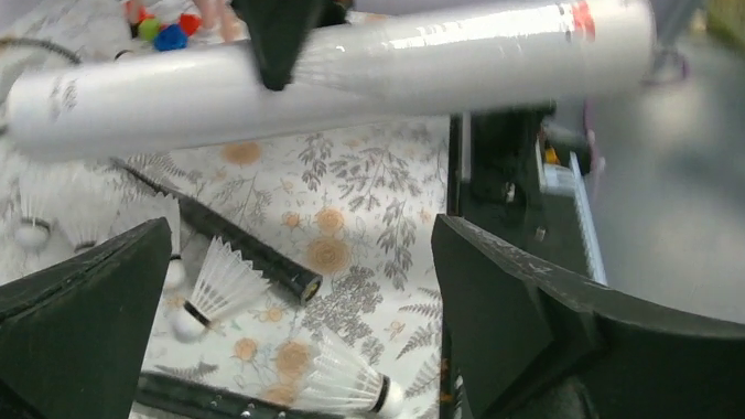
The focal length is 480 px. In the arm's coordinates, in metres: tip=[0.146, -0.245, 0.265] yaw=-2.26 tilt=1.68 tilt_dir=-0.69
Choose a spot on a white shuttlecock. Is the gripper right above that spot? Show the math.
White shuttlecock: at (347, 389)
Going straight down, the gripper lands: below the picture
Error right in the picture ≈ 0.021 m
Error up in the picture ≈ 0.041 m
Picture right, in the arm's axes = (cos(yaw), sin(yaw)) = (cos(-2.26), sin(-2.26)) = (-0.636, -0.772)
Picture up, in the arm's axes = (-sin(yaw), cos(yaw)) = (0.772, -0.636)
Move = error right × picture right + error up × picture up = 0.021 × (-0.636, -0.772) + 0.041 × (0.772, -0.636) = (0.018, -0.042) m
Target = tip + move = (0.146, -0.245) + (0.018, -0.042) = (0.164, -0.287) m
Length of the move = √(0.018² + (-0.042)²) = 0.046 m
Lined up (within 0.02 m)? 0.046 ≥ 0.02, so no
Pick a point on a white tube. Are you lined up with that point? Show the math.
White tube: at (549, 47)
Going straight down, the gripper lands: below the picture
Error right in the picture ≈ 0.139 m
Error up in the picture ≈ 0.147 m
Picture right, in the arm's axes = (cos(yaw), sin(yaw)) = (cos(-2.26), sin(-2.26)) = (-0.636, -0.772)
Picture up, in the arm's axes = (-sin(yaw), cos(yaw)) = (0.772, -0.636)
Move = error right × picture right + error up × picture up = 0.139 × (-0.636, -0.772) + 0.147 × (0.772, -0.636) = (0.025, -0.201) m
Target = tip + move = (0.146, -0.245) + (0.025, -0.201) = (0.171, -0.446) m
Length of the move = √(0.025² + (-0.201)²) = 0.203 m
Lined up (within 0.02 m)? 0.203 ≥ 0.02, so no
